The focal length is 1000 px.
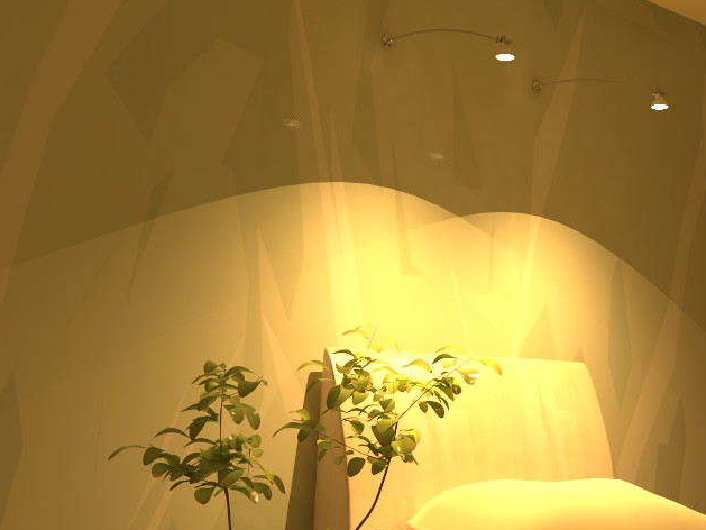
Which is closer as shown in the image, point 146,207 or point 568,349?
point 146,207

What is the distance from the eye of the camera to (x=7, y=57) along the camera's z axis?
2.29 m

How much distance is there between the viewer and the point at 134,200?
244 centimetres

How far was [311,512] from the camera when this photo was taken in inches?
105

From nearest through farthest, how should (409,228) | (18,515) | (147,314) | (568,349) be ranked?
(18,515), (147,314), (409,228), (568,349)

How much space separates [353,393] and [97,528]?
676mm

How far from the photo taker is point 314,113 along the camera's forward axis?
275 centimetres

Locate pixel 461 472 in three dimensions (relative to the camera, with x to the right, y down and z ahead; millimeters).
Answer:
(302, 574, 2744)

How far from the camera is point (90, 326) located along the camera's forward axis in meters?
2.36

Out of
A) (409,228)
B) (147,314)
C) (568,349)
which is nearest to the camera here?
(147,314)

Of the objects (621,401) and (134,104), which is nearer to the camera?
(134,104)

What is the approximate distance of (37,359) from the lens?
2289 millimetres

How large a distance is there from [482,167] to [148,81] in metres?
1.11

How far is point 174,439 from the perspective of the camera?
8.09 ft

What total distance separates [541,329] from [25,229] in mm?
1658

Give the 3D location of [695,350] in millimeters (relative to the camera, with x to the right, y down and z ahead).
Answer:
(1292, 325, 3678)

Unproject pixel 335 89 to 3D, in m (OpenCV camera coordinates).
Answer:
(-0.05, -0.49, 2.79)

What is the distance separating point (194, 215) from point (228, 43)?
462 millimetres

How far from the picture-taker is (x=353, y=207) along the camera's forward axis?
2.81 m

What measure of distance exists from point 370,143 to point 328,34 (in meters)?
0.33

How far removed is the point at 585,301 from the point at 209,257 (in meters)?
1.41

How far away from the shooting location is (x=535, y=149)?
10.6 feet
